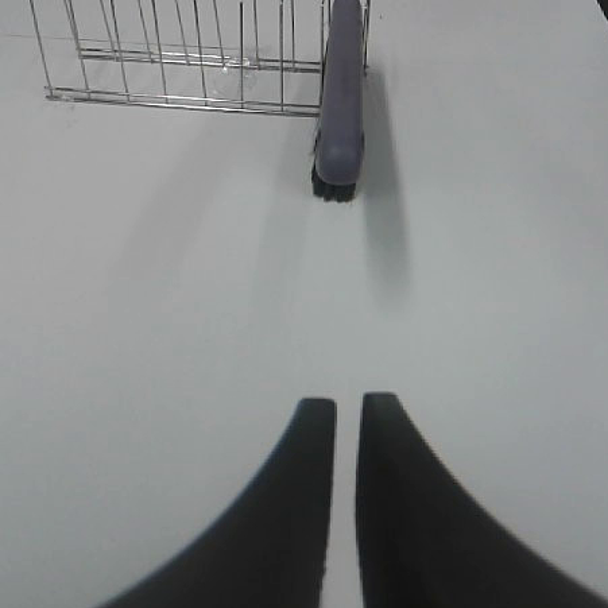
**Question:** Homework: in the wrist camera image, how far above or below the gripper axis is the brush seen at <343, 89>?
[A] up by 2.1cm [B] down by 2.1cm
**Answer:** A

